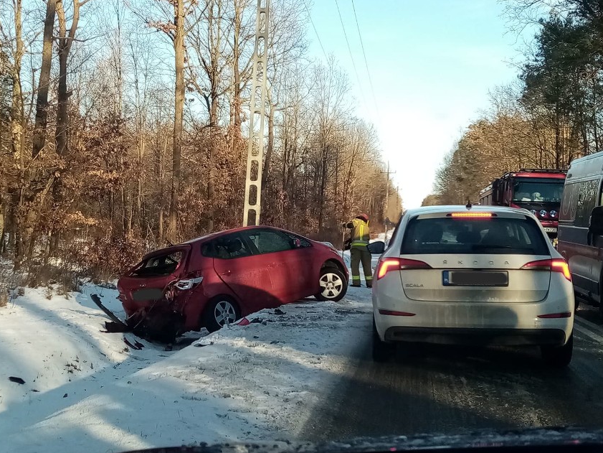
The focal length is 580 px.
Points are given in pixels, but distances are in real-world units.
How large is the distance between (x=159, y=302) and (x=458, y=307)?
4.78 m

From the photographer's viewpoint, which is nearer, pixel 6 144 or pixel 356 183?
pixel 6 144

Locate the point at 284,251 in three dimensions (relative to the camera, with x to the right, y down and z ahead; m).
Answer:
(-0.30, 0.44, 10.19)

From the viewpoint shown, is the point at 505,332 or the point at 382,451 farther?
the point at 505,332

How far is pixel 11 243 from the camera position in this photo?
1390cm

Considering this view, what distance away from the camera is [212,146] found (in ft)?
76.4

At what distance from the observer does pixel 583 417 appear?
460 cm

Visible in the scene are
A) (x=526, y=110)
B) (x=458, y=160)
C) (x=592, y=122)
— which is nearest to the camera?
(x=592, y=122)

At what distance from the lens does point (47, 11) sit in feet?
55.5

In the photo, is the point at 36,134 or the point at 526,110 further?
the point at 526,110

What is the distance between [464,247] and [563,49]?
1881 cm

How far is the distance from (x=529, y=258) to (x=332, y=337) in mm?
3170

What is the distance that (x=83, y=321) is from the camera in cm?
851

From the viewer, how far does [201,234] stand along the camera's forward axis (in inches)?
893

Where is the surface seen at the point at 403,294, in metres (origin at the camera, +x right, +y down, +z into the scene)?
(1.01, 0.68, 5.73)

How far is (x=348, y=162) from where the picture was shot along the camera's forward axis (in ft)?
173

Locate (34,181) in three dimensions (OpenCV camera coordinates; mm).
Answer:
(-6215, -1033, 13380)

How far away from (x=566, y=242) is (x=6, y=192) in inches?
465

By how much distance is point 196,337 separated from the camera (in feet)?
29.1

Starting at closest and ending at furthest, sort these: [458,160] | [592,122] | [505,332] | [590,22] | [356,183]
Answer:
[505,332], [590,22], [592,122], [356,183], [458,160]

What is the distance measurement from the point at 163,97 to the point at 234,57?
21.3 feet

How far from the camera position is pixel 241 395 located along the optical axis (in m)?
5.10

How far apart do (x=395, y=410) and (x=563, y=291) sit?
7.00 ft
